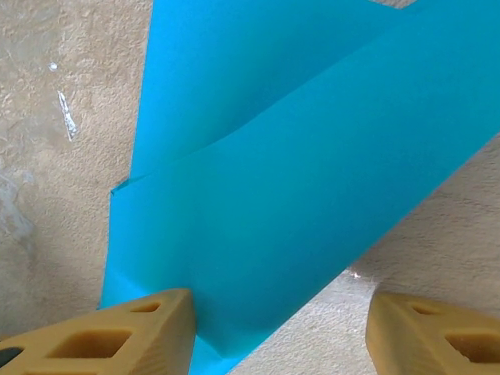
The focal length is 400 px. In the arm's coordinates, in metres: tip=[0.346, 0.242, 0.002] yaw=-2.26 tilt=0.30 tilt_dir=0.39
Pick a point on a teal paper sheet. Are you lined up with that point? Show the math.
Teal paper sheet: at (307, 110)
Where the gripper would land: (289, 305)
Error right in the picture: about 0.005 m
Error up in the picture: about 0.048 m
Picture right, in the arm's axes = (cos(yaw), sin(yaw)) = (cos(-2.26), sin(-2.26)) = (-0.636, -0.772)
Picture up, in the arm's axes = (-sin(yaw), cos(yaw)) = (0.772, -0.636)
Move = error right * picture right + error up * picture up = 0.005 * (-0.636, -0.772) + 0.048 * (0.772, -0.636) = (0.034, -0.034) m
Goal = tip + move = (0.346, 0.242) + (0.034, -0.034) = (0.380, 0.208) m
Distance to move = sqrt(0.034^2 + (-0.034)^2) = 0.048 m
Lined up (within 0.02 m)? 0.048 >= 0.02, so no
